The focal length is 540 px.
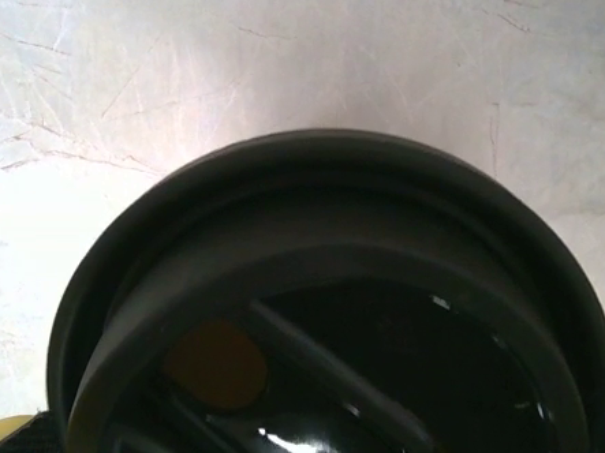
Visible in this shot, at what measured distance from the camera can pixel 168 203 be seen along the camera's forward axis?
7.5 centimetres

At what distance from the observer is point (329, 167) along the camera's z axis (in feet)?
0.240

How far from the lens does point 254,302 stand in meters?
0.061

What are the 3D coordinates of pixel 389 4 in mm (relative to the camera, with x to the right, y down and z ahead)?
(27, -69, 167)

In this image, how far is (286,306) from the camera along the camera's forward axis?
2.49 inches

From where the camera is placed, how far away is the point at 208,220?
0.075 meters

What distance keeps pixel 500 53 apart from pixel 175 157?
11.1cm

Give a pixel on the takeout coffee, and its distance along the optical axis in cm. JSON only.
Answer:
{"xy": [333, 319], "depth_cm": 6.4}

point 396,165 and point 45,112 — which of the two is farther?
point 45,112

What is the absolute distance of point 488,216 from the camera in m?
0.072

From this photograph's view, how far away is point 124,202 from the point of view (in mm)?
190

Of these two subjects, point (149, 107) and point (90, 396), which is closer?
point (90, 396)

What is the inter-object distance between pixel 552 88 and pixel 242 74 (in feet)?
0.327

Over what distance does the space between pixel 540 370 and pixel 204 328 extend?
41 millimetres

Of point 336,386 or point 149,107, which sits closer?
point 336,386

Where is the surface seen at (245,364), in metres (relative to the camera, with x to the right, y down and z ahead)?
(-0.007, 0.017, 0.067)

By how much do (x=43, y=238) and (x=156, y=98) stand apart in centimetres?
6.7

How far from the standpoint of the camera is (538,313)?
6.9cm
